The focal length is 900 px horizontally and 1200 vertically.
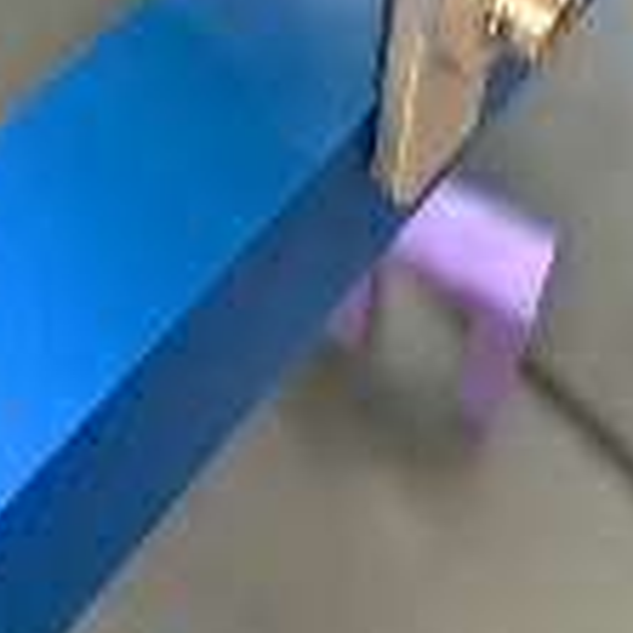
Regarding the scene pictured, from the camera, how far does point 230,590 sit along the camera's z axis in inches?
13.86

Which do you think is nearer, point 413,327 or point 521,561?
point 521,561

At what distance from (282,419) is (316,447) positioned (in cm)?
1.7

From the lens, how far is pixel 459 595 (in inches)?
14.10

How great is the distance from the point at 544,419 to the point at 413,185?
260 mm

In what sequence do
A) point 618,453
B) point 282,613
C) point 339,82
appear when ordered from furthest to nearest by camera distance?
point 618,453 > point 282,613 > point 339,82

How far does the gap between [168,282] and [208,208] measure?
1.2cm

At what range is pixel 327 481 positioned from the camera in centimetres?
37.3

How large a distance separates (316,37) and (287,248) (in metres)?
0.029

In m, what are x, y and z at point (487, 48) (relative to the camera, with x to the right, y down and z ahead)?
(0.026, -0.030, 0.135)

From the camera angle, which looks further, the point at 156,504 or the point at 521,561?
the point at 521,561

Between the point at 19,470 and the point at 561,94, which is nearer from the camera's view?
the point at 19,470

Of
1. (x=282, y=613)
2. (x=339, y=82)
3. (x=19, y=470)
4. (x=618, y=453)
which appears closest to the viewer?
(x=19, y=470)

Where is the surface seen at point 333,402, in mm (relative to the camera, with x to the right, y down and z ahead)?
(7, 27, 388)

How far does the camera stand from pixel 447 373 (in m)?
0.397

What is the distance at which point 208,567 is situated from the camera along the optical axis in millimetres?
355

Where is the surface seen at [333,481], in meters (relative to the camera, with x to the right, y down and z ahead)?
(0.007, 0.050, 0.373)

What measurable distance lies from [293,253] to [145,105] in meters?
0.030

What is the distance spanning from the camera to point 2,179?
13.5cm

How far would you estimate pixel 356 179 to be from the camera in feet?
0.495

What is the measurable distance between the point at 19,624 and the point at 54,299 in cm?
3.6

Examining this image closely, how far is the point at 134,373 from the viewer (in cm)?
12.3

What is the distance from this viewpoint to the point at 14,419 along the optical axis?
11.8 cm
